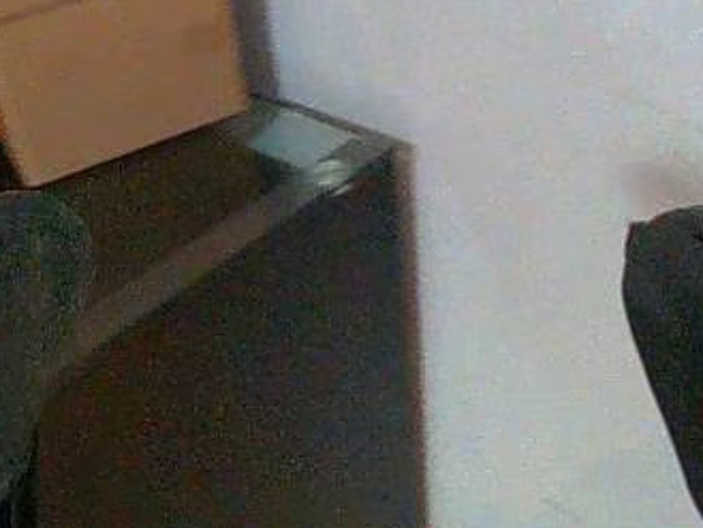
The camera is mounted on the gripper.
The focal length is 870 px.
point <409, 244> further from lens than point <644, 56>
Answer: Yes
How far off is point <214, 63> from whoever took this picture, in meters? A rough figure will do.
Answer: Maybe 0.61m.
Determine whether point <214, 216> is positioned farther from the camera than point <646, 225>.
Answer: Yes
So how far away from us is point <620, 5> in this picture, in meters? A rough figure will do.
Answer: Depth: 0.46m.
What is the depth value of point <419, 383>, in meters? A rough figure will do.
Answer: It's roughly 0.76m from the lens.
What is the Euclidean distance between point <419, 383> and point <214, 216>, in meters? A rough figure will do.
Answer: My estimate is 0.28m.
